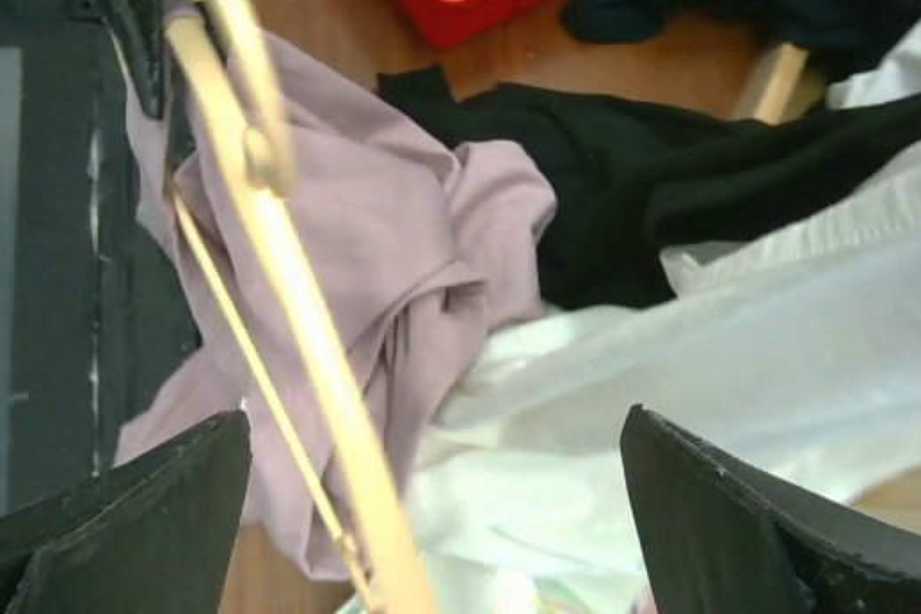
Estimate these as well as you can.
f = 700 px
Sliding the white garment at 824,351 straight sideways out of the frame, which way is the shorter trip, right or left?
right
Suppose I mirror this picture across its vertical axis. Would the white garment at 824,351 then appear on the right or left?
left
